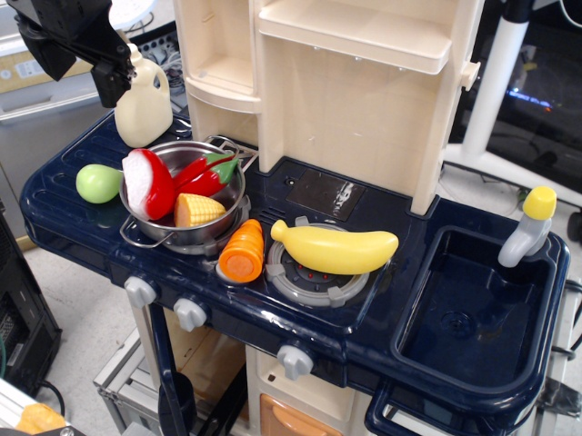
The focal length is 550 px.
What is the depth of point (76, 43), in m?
0.386
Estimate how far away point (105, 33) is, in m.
0.392
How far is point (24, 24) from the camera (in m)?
0.407
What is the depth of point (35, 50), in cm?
41.8
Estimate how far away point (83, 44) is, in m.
0.386
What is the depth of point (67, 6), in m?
0.363
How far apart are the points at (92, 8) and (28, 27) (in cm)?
5.8
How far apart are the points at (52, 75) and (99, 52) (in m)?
0.084
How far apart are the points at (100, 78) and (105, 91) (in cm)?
1.5
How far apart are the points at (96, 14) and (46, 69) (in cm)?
7.6
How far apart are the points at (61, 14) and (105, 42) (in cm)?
3.5
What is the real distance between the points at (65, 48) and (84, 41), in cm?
3.5
